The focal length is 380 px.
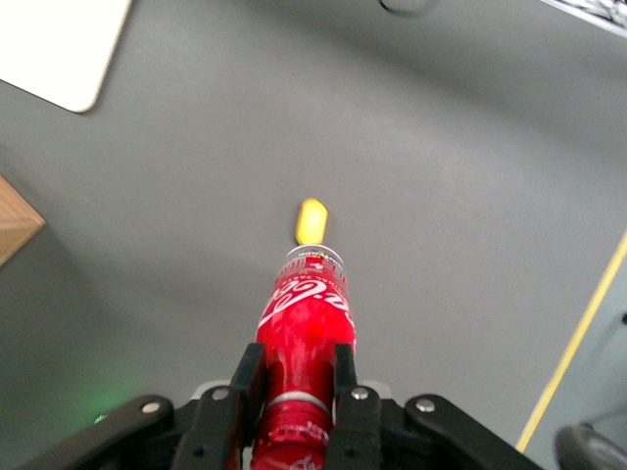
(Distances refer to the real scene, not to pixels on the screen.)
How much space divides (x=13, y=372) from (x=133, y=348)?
0.235 m

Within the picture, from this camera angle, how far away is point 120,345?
2.292 feet

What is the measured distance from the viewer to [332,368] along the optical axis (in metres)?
0.143

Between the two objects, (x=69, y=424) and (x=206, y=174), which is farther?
(x=69, y=424)

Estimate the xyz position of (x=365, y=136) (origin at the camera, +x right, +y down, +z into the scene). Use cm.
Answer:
(8.3, -17.1, 65.4)

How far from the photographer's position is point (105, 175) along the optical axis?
66.0 cm

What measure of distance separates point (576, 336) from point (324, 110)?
0.626 meters

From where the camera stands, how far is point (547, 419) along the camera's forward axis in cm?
72.4

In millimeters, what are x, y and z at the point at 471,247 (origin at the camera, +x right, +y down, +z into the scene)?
(277, 21, 679)

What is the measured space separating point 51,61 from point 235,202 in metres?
0.390

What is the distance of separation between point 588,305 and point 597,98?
1.217 feet

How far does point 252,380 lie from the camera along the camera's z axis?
0.403 ft

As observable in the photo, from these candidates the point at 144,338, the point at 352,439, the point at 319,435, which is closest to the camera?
the point at 352,439

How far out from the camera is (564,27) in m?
0.634

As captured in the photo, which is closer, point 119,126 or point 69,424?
point 119,126

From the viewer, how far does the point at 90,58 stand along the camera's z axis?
0.634 meters

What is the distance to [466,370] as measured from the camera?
708 millimetres
